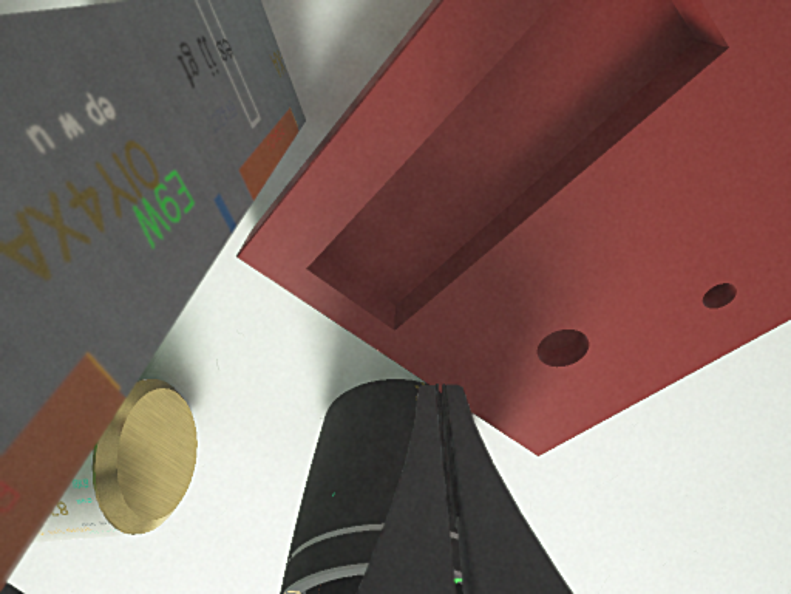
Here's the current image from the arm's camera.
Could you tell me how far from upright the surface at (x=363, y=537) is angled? Approx. 1 degree
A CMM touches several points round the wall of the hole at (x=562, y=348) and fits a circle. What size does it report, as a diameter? Approx. 0.6 in
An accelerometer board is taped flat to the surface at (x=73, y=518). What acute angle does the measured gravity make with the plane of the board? Approx. 81 degrees
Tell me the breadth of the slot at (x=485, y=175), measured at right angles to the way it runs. Approx. 1.3 in
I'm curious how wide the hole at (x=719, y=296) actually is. Approx. 0.4 in
